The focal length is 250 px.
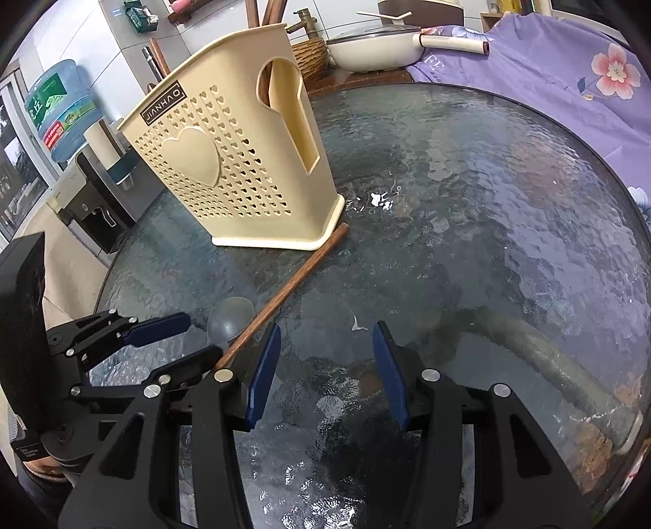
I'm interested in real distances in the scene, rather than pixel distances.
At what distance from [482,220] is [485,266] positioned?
0.142 ft

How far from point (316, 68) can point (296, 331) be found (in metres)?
0.762

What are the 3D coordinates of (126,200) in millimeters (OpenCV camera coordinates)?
(-698, -218, 655)

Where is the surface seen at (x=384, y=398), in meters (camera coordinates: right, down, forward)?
(0.031, 0.072, 0.116)

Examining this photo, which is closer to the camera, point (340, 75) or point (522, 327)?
point (522, 327)

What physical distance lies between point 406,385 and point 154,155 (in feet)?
0.708

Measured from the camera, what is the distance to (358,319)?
14.9cm

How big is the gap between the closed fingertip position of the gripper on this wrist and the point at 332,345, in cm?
2.0

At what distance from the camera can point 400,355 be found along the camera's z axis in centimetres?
9.0

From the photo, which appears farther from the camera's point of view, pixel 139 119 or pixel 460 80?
pixel 460 80

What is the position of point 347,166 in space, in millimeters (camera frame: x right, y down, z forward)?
(24, -104, 257)

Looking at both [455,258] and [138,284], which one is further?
[138,284]

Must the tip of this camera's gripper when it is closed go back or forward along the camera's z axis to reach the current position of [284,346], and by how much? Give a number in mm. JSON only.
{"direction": "forward", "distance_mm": 24}

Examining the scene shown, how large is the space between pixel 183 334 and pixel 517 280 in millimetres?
258

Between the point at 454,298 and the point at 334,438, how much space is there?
0.106 metres

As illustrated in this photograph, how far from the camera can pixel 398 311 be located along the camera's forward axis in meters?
0.144

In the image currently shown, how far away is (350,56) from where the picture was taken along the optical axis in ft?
1.621

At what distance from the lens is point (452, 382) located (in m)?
0.070

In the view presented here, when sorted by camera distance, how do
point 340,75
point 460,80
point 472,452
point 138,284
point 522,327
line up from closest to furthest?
1. point 472,452
2. point 522,327
3. point 138,284
4. point 460,80
5. point 340,75

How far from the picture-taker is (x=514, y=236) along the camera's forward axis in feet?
0.473

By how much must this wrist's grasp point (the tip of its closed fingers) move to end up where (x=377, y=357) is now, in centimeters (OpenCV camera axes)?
(2.3, 0.6, -2.4)

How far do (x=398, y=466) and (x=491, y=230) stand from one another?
0.164 metres

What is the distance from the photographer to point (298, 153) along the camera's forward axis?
0.144 m

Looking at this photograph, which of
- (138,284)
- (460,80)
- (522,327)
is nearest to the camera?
(522,327)

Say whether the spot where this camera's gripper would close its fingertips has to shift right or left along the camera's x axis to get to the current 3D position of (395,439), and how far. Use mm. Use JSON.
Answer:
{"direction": "right", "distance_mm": 34}

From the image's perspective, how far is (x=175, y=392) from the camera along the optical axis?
6.9 cm

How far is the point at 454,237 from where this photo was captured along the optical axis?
0.529 ft
